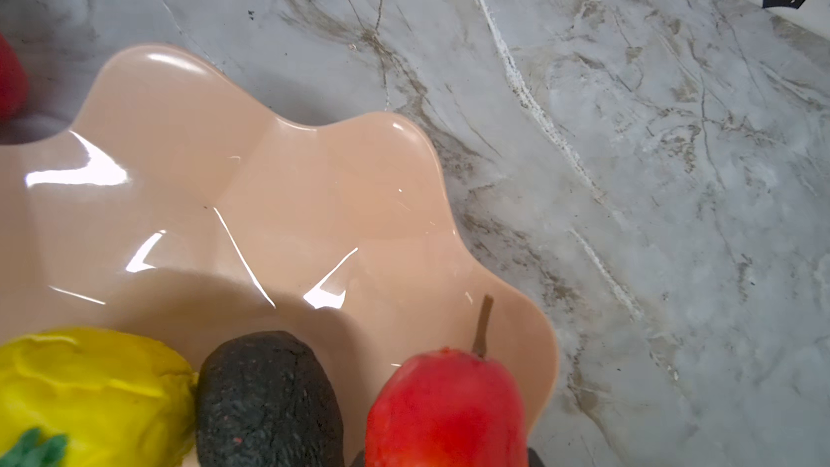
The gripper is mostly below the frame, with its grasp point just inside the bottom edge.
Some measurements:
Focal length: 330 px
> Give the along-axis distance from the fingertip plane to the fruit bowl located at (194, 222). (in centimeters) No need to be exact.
9 centimeters
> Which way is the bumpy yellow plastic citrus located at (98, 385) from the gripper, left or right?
Left
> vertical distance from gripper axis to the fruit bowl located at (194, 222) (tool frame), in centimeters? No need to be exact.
Up: 4 centimeters
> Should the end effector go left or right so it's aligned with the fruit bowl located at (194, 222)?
Left
